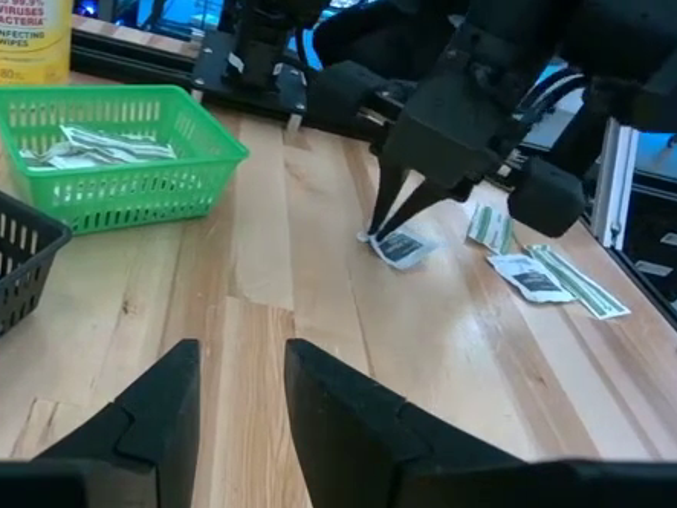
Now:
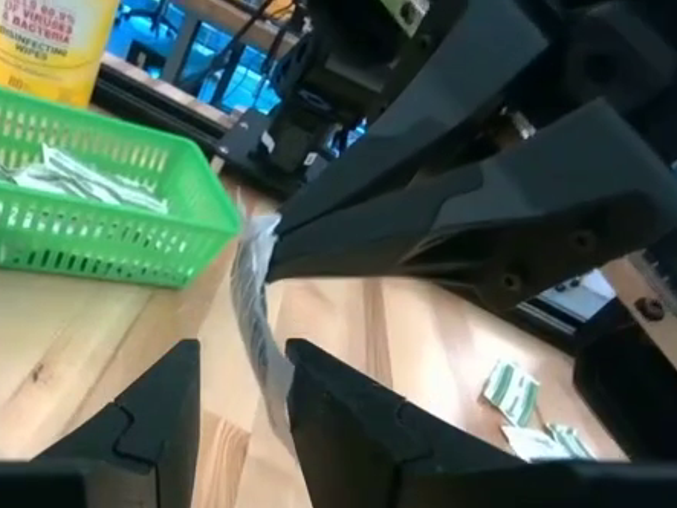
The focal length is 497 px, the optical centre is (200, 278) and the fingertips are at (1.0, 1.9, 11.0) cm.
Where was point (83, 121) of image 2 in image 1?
[82, 95]
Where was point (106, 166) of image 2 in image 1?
[111, 128]
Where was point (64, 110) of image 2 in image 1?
[65, 90]
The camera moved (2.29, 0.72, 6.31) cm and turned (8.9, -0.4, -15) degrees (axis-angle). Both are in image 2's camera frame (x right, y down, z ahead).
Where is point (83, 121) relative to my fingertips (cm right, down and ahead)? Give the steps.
Same point in image 1: (82, 95)
Lens distortion: small
Corrected for the turn = (82, 95) rotated by (-8.9, 0.4, 15) degrees = (130, 156)
Parallax in x = 130 - 83 = 47 px
Pixels from centre = 130 - 200 = -70 px
Depth = (focal length * move right - pixels from centre * move ahead) / parallax = (497 * 2.29 - (-70) * 6.31) / 47 = (1138.13 - (-441.7)) / 47 = 1579.83 / 47 = 33.6 cm
Right of the camera = (x - centre x) * depth / focal length = (83 - 200) * 33.6 / 497 = -7.9 cm
Down from the camera = (y - centre y) * depth / focal length = (121 - 278) * 33.6 / 497 = -10.6 cm
From the fingertips = (right, down, depth) - fingertips = (-7.9, -10.6, 33.6) - (1.0, 1.9, 11.0) = (-8.9, -12.5, 22.6) cm
Between the fingers? no
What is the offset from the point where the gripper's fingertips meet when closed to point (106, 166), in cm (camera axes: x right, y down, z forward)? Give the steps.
Same point in image 1: (111, 128)
Lens distortion: small
Corrected for the turn = (111, 128) rotated by (-8.9, 0.4, 15) degrees = (148, 192)
Parallax in x = 148 - 106 = 42 px
Pixels from centre = 148 - 200 = -52 px
Depth = (focal length * move right - pixels from centre * move ahead) / parallax = (497 * 2.29 - (-52) * 6.31) / 42 = (1138.13 - (-328.12)) / 42 = 1466.25 / 42 = 34.9 cm
Right of the camera = (x - centre x) * depth / focal length = (106 - 200) * 34.9 / 497 = -6.6 cm
Down from the camera = (y - centre y) * depth / focal length = (166 - 278) * 34.9 / 497 = -7.9 cm
From the fingertips = (right, down, depth) - fingertips = (-6.6, -7.9, 34.9) - (1.0, 1.9, 11.0) = (-7.6, -9.8, 23.9) cm
Between the fingers? no
